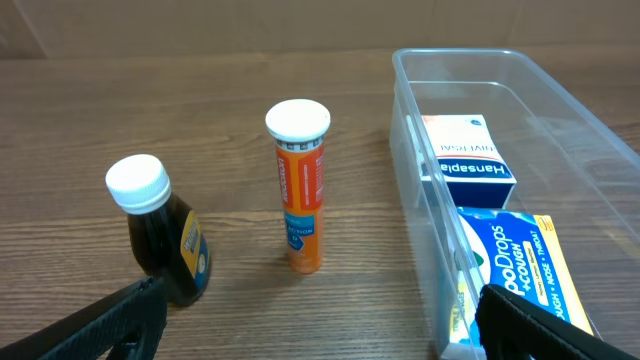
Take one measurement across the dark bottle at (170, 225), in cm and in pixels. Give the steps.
Real span ≈ 4.3 cm
Edge pixels: (131, 241), (196, 216)
Apparent span = √((196 - 131)² + (241 - 216)²) = 70 px
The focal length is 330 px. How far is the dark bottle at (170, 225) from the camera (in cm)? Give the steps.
Depth = focal length × real span / apparent span = 330 × 4.3 / 70 = 20.3 cm
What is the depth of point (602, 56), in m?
0.553
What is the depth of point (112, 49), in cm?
54.5
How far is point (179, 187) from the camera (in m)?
0.324
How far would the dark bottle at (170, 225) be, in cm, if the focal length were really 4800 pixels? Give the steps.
Depth = focal length × real span / apparent span = 4800 × 4.3 / 70 = 294.9 cm
